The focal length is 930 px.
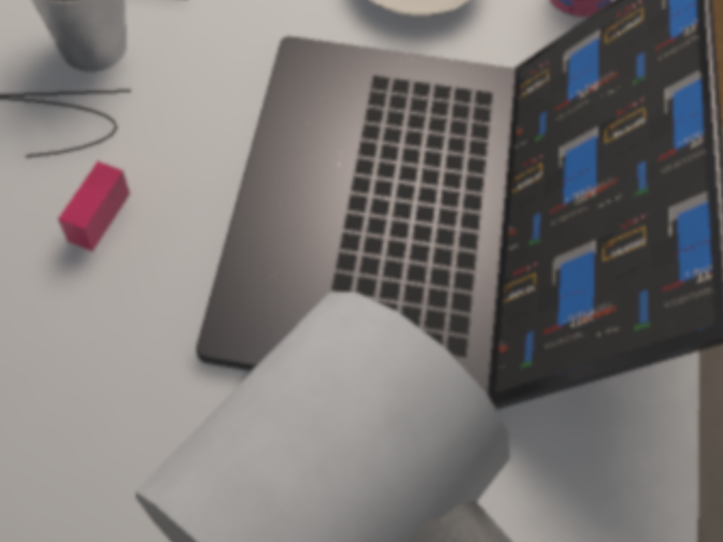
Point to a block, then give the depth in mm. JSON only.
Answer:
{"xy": [93, 205], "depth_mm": 736}

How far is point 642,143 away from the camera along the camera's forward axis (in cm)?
66.9

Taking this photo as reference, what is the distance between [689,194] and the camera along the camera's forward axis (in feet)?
2.004

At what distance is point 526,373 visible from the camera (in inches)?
26.62

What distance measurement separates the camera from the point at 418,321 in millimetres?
728

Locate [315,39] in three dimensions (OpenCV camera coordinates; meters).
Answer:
(-0.044, -0.219, 0.863)

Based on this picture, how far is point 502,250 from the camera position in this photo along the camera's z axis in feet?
2.492

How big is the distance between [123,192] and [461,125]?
300 millimetres

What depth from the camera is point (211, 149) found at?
2.665ft

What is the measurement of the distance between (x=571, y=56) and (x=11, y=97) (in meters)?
0.501

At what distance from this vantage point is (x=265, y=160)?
2.608ft

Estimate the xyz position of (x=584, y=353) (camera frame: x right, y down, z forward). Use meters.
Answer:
(0.149, 0.054, 0.635)

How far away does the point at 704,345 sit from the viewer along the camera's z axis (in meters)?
0.560
